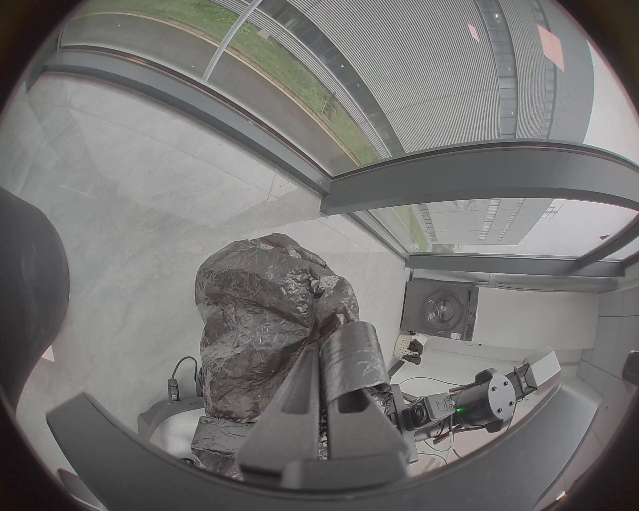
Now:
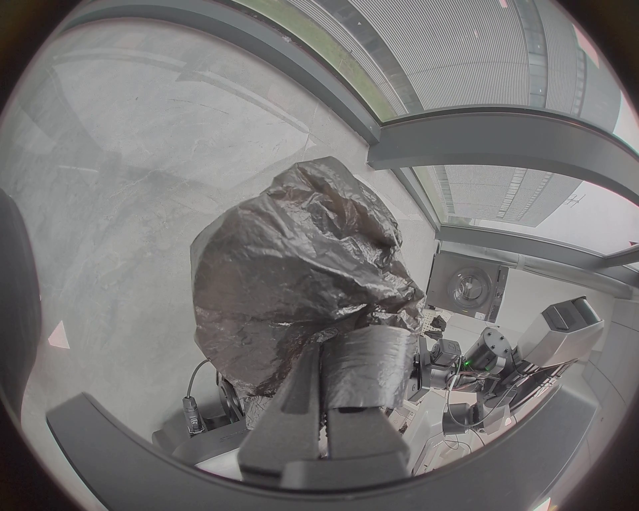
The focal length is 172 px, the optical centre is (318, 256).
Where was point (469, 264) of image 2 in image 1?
[440, 288]
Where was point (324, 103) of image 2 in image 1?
[283, 168]
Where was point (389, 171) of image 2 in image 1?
[344, 214]
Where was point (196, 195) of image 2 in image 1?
[190, 241]
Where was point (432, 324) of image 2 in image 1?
[410, 348]
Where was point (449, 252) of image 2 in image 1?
[420, 278]
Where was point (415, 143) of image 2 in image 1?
[353, 194]
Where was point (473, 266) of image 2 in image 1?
[444, 290]
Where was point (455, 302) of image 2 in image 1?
[430, 325]
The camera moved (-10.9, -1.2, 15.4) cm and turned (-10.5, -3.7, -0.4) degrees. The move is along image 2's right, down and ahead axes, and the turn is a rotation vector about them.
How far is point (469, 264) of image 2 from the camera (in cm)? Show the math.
Match in image 1: (440, 288)
Lens distortion: too large to triangulate
Depth ≈ 136.7 cm
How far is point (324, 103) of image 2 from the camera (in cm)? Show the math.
Match in image 1: (283, 168)
Lens distortion: too large to triangulate
Depth ≈ 36.7 cm
